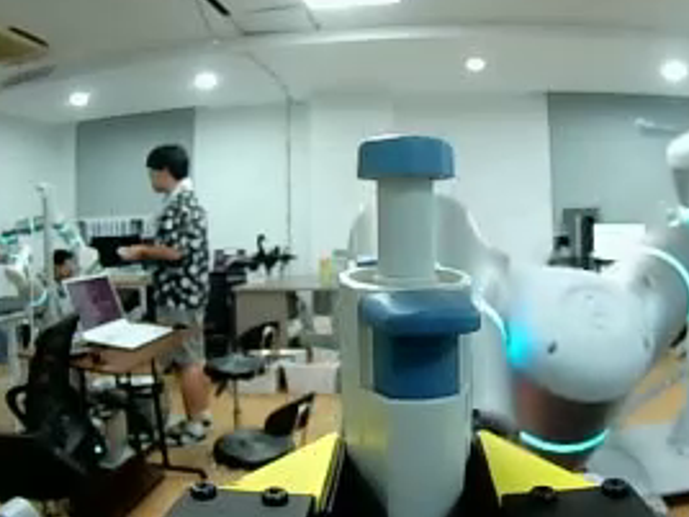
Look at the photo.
> Compute the depth of the surface at (291, 371) in camera coordinates. Reply in plain English.
The scene depth at the surface at (291, 371) is 12.1ft.
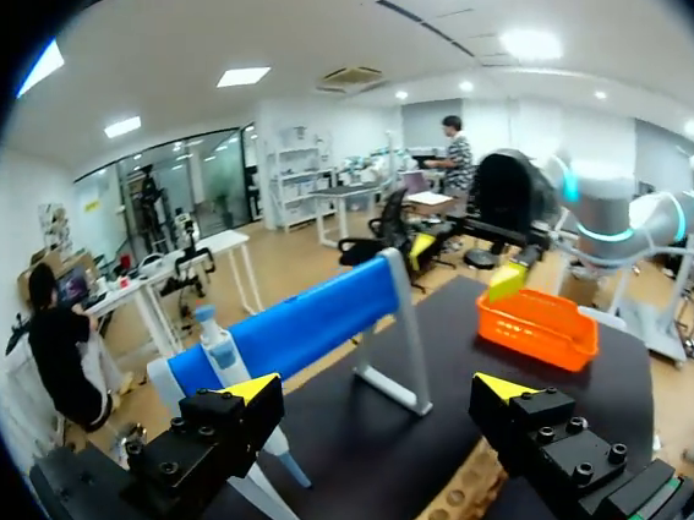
> Compute the depth of the surface at (409, 207) in camera coordinates. Reply in plain English.
The scene depth at the surface at (409, 207) is 6.5ft.
